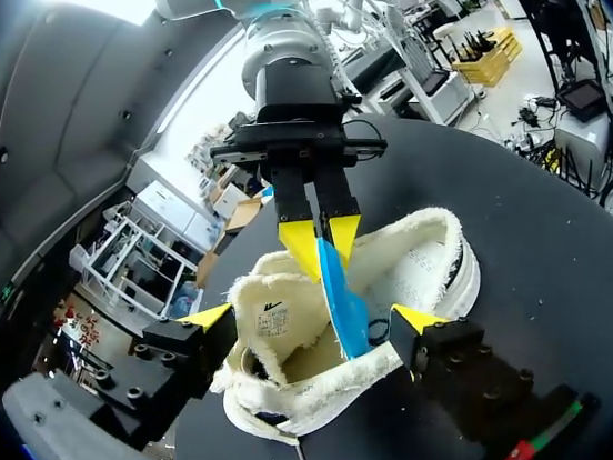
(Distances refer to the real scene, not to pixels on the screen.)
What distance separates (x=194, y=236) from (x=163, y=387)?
4.331 metres

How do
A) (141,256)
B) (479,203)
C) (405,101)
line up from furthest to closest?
(141,256), (405,101), (479,203)

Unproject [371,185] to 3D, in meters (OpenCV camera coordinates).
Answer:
(0.087, -0.060, 0.303)

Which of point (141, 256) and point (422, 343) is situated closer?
point (422, 343)

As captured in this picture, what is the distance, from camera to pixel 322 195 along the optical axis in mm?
158

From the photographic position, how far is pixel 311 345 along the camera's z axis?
0.177 m

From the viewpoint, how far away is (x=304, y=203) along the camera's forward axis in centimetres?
15.0

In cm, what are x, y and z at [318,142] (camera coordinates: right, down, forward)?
(0.8, -6.2, 15.9)

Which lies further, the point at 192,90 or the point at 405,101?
the point at 192,90

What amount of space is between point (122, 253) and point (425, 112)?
147.51 inches

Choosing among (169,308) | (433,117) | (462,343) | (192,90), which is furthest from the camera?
(192,90)

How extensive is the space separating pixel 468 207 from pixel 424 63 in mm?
1846

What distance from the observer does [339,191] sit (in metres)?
0.160

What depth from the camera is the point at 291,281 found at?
14.9 centimetres

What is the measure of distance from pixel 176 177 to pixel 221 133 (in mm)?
1334

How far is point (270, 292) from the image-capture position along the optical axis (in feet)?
0.481

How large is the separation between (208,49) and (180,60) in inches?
22.46

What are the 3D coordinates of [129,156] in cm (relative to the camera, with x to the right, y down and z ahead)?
(-379.8, -154.1, 377.6)

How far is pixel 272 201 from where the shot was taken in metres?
0.643

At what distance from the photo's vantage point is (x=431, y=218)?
0.134m

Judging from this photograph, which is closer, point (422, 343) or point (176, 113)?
point (422, 343)

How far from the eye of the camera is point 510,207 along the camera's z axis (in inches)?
5.14

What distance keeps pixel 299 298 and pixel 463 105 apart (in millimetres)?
1829
